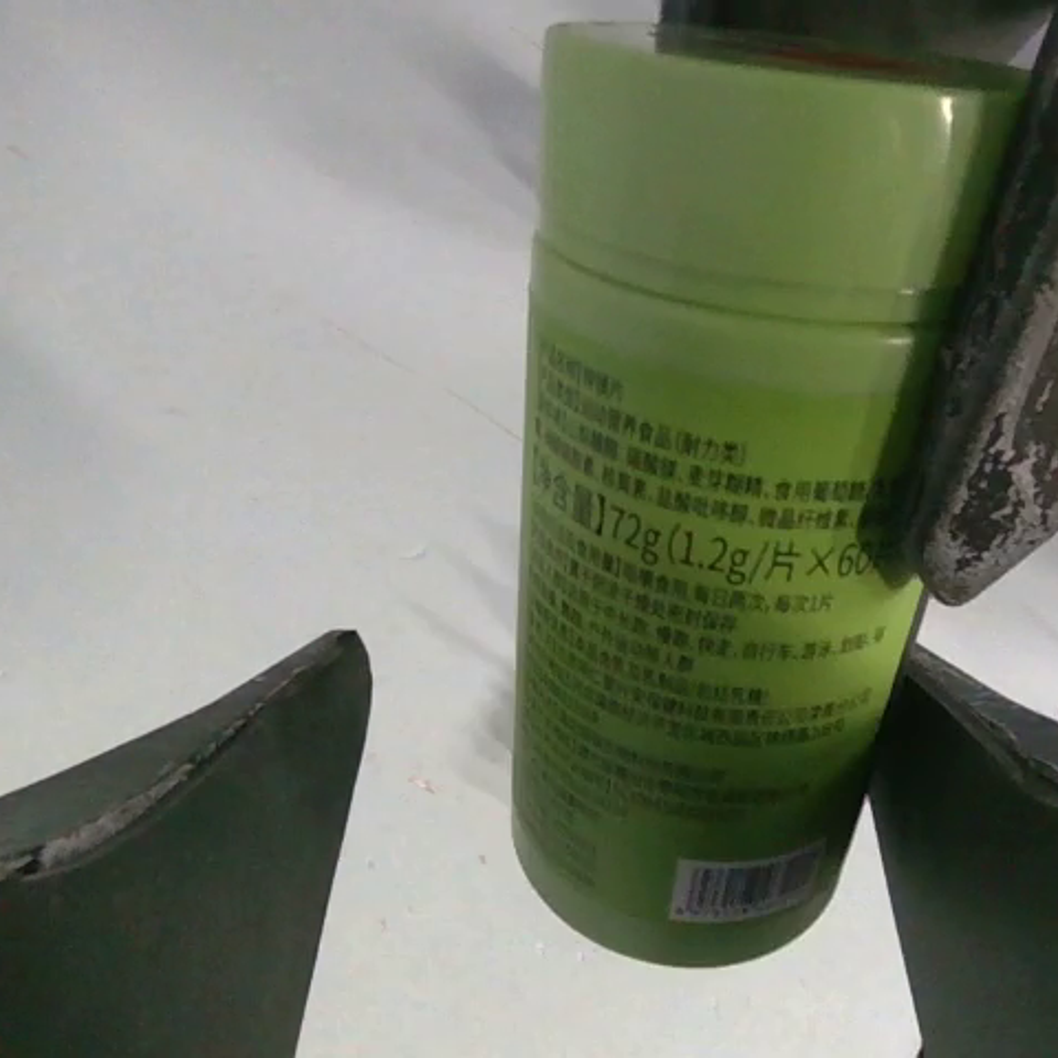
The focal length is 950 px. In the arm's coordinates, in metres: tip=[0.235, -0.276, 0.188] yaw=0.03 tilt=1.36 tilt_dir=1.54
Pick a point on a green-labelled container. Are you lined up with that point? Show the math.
Green-labelled container: at (770, 170)
Where the gripper would land if lowered vertically: (607, 651)
Error right in the picture ≈ -0.013 m (as if seen from straight overhead; perspective puts the point's pixel right of the landing spot)
Error up in the picture ≈ 0.006 m
Picture right, in the arm's axes = (cos(yaw), sin(yaw)) = (cos(0.03), sin(0.03)) = (1.000, 0.030)
Picture up, in the arm's axes = (-sin(yaw), cos(yaw)) = (-0.030, 1.000)
Move = error right × picture right + error up × picture up = -0.013 × (1.000, 0.030) + 0.006 × (-0.030, 1.000) = (-0.013, 0.006) m
Target = tip + move = (0.235, -0.276) + (-0.013, 0.006) = (0.222, -0.270) m
Distance to move = √((-0.013)² + 0.006²) = 0.014 m
Lined up (within 0.02 m)? 0.014 < 0.02, so yes
